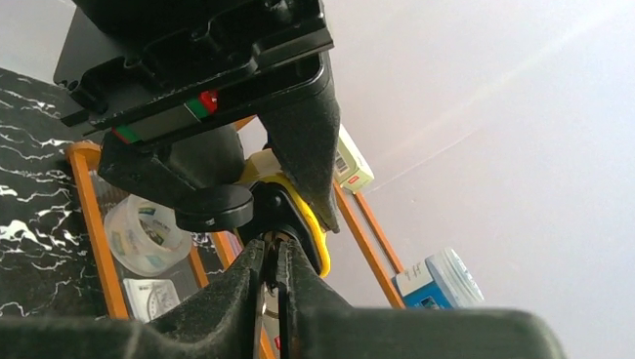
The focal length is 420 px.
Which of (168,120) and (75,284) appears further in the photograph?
(75,284)

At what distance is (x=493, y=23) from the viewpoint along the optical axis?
641 mm

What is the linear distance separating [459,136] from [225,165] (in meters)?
0.541

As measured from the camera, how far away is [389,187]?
66.4 cm

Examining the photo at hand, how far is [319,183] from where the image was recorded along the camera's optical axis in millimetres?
141

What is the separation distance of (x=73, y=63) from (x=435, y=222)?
58.0 cm

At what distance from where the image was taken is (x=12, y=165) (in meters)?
0.476

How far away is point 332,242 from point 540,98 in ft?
1.177

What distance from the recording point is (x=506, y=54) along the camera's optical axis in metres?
0.631

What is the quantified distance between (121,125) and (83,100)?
1.3 cm

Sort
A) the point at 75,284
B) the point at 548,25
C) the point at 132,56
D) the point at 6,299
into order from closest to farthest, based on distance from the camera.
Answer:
the point at 132,56, the point at 6,299, the point at 75,284, the point at 548,25

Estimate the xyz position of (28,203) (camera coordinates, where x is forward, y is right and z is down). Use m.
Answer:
(0.466, -0.334, 0.027)

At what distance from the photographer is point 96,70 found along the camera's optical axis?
4.43 inches

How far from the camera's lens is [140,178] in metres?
0.132

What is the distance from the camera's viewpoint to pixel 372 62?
0.696 meters

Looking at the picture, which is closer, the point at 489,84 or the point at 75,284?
the point at 75,284

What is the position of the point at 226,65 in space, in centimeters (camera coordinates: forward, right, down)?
(10.2, -2.2, -2.7)

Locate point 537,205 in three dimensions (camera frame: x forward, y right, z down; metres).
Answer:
(0.593, 0.300, 0.036)

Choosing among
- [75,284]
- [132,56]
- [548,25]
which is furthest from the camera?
[548,25]

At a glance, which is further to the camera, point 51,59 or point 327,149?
point 51,59

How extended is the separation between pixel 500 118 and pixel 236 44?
23.29 inches

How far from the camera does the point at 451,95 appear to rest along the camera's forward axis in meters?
0.650

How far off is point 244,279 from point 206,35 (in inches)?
2.34
